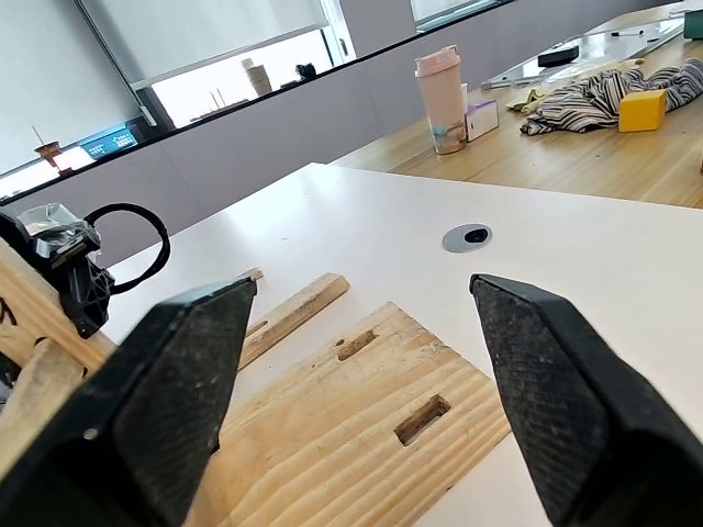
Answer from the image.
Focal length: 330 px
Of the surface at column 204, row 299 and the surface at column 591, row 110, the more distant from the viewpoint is the surface at column 591, row 110.
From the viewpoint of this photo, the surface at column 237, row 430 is 22.8 cm away.
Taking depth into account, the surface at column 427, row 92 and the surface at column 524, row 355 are 64.3 cm apart.
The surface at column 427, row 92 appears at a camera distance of 60.5 cm.
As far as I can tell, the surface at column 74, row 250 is 21.8 cm from the camera.
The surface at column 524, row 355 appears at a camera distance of 7.2 cm.
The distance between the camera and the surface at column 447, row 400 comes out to 19.9 cm.
